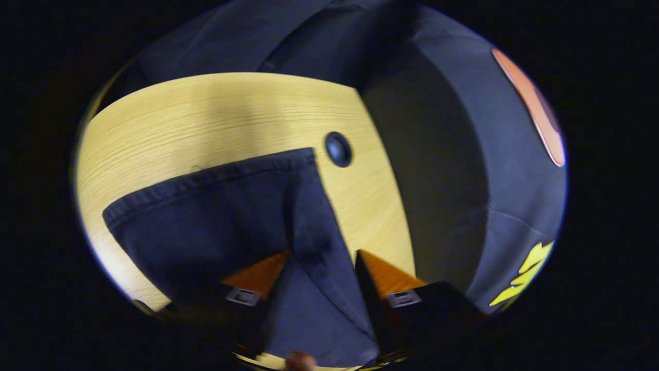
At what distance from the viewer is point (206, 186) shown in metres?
0.099

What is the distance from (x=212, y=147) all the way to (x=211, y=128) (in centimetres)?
2.1

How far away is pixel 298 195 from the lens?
157 mm

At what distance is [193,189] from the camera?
9.1 cm

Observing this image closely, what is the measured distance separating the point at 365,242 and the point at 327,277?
0.083 meters

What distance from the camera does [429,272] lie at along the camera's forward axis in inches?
12.31

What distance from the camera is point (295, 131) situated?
172 mm

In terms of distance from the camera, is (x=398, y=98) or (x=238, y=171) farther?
(x=398, y=98)

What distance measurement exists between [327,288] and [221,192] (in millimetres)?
151

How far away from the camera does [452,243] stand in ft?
0.811

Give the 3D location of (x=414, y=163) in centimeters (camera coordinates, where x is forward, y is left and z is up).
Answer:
(26.5, -15.8, 5.2)

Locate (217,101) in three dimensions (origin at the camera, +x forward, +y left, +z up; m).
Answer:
(0.111, 0.107, 0.096)

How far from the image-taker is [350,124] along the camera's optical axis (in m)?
0.251

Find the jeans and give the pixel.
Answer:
(216, 216)

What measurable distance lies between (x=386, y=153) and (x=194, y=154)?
0.307 metres

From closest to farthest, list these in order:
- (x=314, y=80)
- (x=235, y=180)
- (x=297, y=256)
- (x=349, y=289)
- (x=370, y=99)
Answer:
(x=235, y=180), (x=297, y=256), (x=349, y=289), (x=314, y=80), (x=370, y=99)

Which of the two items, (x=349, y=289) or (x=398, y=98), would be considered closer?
(x=349, y=289)

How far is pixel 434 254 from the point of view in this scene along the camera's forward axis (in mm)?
290
